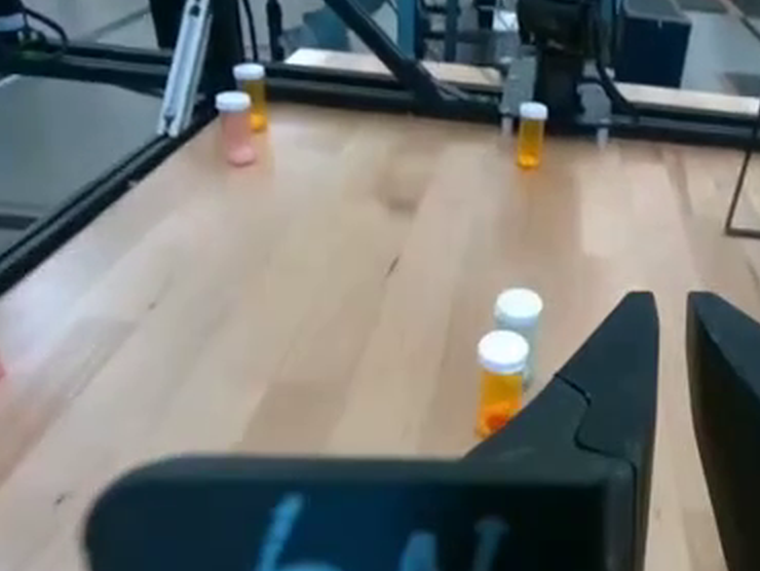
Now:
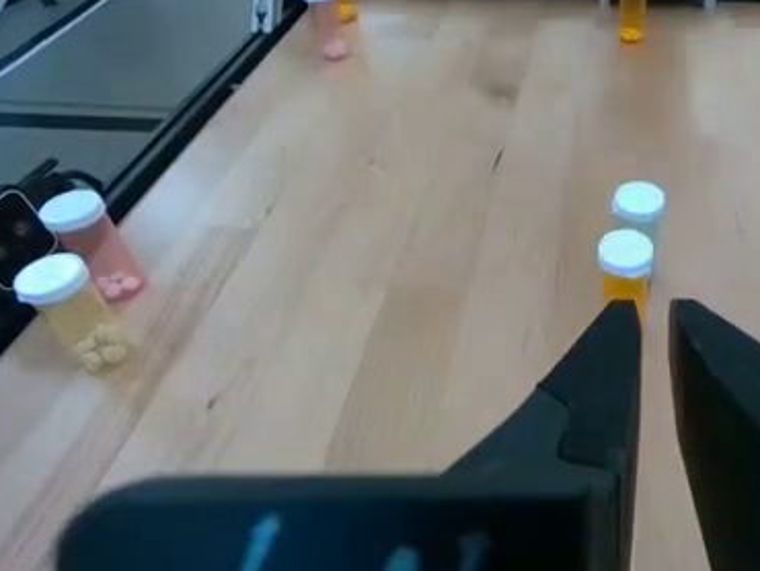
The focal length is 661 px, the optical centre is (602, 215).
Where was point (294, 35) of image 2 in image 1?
[200, 140]
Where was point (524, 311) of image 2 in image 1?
[405, 409]
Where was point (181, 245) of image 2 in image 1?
[51, 336]
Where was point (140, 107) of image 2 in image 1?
[11, 204]
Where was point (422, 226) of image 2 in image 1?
[310, 326]
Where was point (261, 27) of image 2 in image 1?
[168, 130]
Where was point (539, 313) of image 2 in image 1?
[419, 411]
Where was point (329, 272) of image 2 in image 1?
[210, 367]
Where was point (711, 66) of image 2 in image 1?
[600, 193]
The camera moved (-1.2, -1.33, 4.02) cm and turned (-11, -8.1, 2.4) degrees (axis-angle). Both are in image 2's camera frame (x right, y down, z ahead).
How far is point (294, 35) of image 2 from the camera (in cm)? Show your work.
Match in image 1: (200, 140)
Lens distortion: small
With the camera's turn undone = (200, 140) rotated by (11, 8.1, -2.4) degrees = (302, 32)
Parallax in x = 302 - 294 = 8 px, too small to triangulate
Depth by eye ~ 62.3 cm
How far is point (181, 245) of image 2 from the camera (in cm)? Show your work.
Match in image 1: (51, 336)
Lens distortion: too large to triangulate
Depth by eye ~ 40.3 cm
